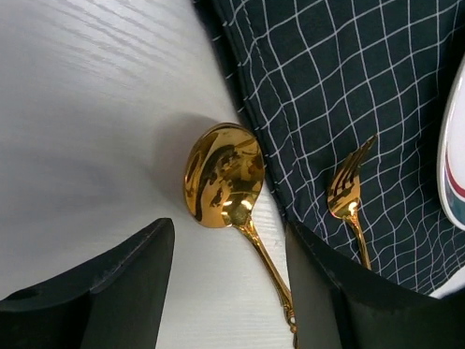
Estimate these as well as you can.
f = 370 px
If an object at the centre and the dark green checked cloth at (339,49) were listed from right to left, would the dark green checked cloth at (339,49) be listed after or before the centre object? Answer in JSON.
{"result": "before"}
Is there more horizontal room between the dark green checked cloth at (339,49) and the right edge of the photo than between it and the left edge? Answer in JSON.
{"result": "no"}
